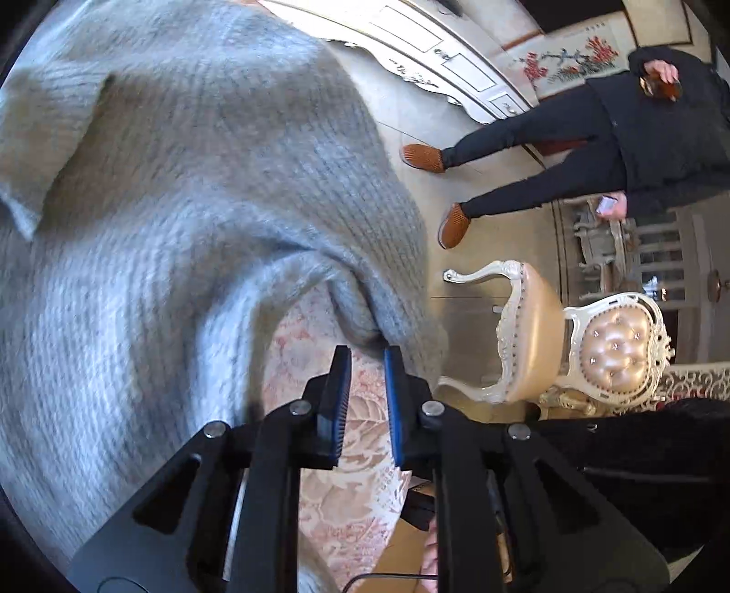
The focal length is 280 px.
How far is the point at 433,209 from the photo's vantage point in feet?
4.54

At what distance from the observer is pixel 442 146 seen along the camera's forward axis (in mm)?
1476

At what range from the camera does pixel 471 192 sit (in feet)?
5.27

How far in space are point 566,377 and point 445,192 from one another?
1.18 meters

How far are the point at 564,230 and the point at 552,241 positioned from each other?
0.57 meters

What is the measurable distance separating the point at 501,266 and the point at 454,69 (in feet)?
3.38

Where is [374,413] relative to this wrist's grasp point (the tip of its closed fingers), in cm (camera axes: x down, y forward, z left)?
(7.5, 9.2, -0.5)

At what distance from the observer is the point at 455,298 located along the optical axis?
144.1 centimetres

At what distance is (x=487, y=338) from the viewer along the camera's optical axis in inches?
63.19

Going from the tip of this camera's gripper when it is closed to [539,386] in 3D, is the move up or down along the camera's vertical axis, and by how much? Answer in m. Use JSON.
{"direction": "down", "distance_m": 0.410}

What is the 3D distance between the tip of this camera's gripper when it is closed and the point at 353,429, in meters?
0.12

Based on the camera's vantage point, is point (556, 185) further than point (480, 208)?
No

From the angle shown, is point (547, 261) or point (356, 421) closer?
point (356, 421)

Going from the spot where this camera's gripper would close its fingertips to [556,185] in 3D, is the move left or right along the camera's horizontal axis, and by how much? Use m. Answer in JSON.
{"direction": "right", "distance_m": 0.736}

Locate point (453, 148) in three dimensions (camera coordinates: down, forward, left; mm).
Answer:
(-670, 1214, -414)

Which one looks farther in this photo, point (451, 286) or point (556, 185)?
point (451, 286)

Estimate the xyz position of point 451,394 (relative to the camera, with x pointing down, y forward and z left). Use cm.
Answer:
(57.7, 136.0, -43.3)

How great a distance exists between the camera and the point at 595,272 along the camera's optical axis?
2.91 meters

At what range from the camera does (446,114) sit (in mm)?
1533

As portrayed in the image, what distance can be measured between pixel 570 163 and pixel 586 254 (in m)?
3.12

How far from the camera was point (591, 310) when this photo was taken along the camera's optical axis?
1071 millimetres

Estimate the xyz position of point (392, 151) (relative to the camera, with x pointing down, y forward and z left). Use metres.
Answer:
(-0.650, 1.247, -0.114)

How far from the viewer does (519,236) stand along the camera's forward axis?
198.1cm

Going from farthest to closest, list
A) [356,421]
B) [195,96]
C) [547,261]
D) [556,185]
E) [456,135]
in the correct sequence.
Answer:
[547,261]
[456,135]
[556,185]
[356,421]
[195,96]

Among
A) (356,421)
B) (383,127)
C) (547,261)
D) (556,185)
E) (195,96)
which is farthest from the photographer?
(547,261)

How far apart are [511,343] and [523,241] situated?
53.34 inches

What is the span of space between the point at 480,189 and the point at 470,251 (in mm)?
471
